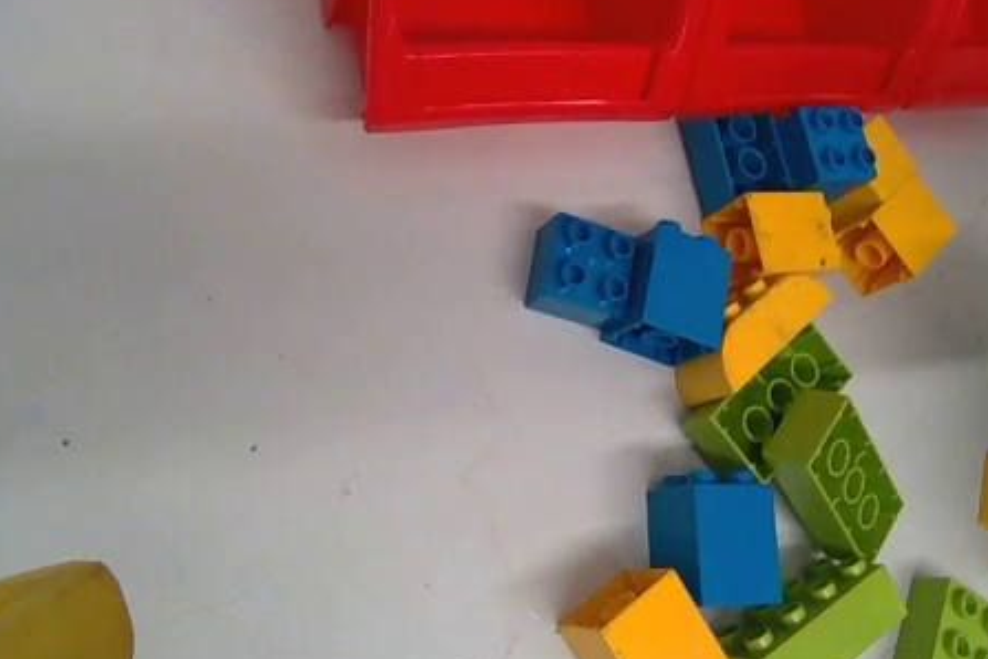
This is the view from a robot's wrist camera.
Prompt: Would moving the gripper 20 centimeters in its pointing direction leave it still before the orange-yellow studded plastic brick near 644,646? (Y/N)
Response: N

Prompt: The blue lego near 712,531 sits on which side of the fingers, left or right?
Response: right

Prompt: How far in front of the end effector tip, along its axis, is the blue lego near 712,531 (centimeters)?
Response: 15 centimeters

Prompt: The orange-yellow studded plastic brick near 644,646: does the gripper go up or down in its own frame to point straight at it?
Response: down

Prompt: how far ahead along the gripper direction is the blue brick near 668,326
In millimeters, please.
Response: 190 millimeters

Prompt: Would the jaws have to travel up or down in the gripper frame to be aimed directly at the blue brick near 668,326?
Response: down

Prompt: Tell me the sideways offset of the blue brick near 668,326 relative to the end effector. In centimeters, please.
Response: right by 4 centimeters

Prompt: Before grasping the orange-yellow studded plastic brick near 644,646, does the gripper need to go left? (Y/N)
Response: N

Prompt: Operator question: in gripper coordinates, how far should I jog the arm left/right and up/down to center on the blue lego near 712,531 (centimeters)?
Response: right by 5 centimeters / down by 12 centimeters

